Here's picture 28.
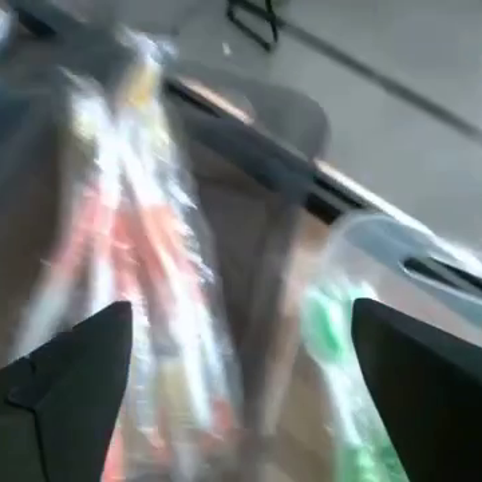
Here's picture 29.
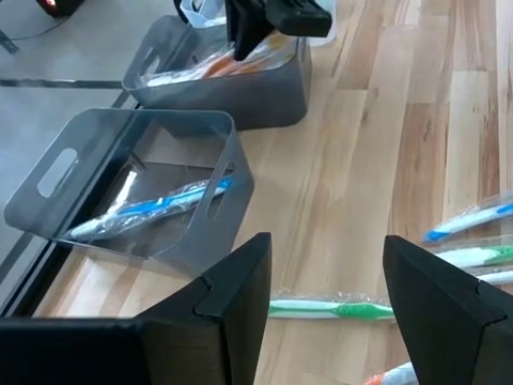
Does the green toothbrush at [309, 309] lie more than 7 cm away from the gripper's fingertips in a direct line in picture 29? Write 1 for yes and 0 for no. 1
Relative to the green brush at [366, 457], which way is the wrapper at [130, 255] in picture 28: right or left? left
